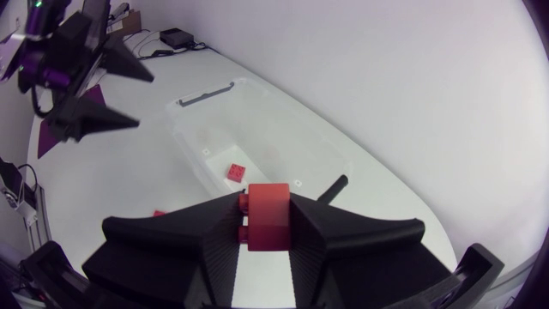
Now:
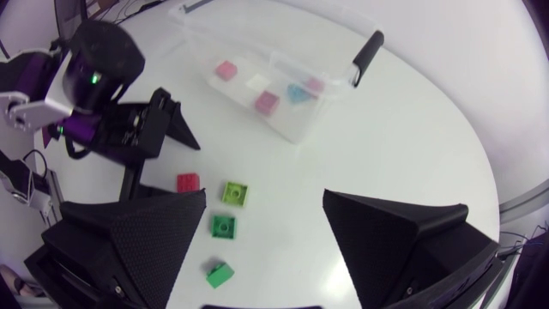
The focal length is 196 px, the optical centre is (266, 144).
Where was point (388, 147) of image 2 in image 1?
hidden
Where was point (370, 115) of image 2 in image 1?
hidden
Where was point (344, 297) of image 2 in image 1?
out of view
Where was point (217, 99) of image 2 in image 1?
[196, 189]
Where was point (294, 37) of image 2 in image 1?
[275, 148]
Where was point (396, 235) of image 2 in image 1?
on the gripper
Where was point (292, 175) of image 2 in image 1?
[245, 272]
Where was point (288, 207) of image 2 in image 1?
[237, 295]
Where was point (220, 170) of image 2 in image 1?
hidden
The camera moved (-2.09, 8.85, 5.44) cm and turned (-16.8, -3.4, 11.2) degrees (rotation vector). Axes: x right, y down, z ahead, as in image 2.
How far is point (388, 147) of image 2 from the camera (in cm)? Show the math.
In image 1: hidden, so can't triangulate
Depth by eye ≈ 32.1 cm
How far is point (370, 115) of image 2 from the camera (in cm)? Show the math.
In image 1: hidden, so can't triangulate
Depth by eye ≈ 35.1 cm
